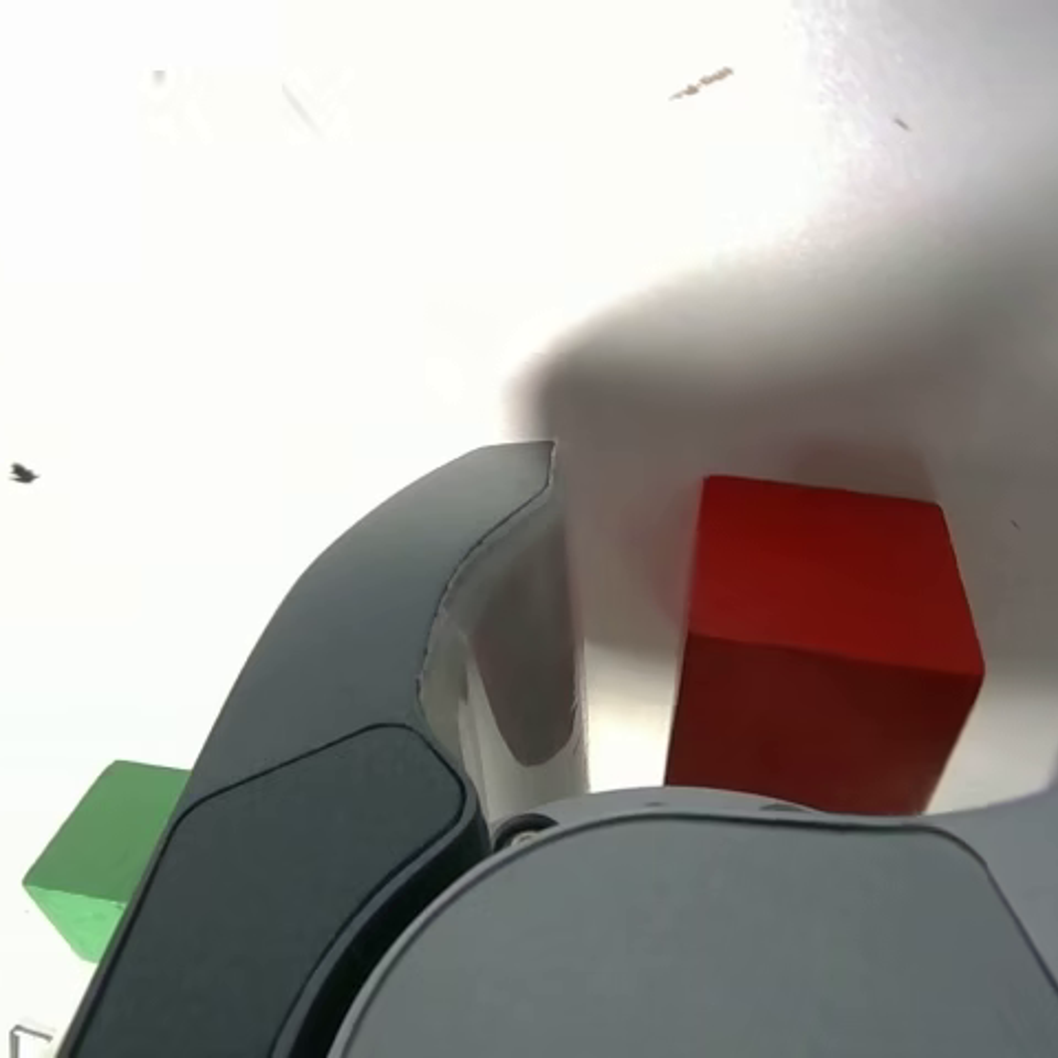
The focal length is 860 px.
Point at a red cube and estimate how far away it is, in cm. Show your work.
Position in the image: (832, 662)
Edges: (689, 631), (982, 669)
Size in the image = sqrt((982 - 689)^2 + (669 - 631)^2) = 295 px
Real size: about 3.9 cm
Distance = focal length * real size / size in the image = 860 * 3.9 / 295 = 11.4 cm
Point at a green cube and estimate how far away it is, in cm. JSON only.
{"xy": [87, 871], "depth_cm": 21.8}
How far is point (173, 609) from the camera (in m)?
0.201
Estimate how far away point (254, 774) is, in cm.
7.3
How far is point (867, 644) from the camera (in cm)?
11.8
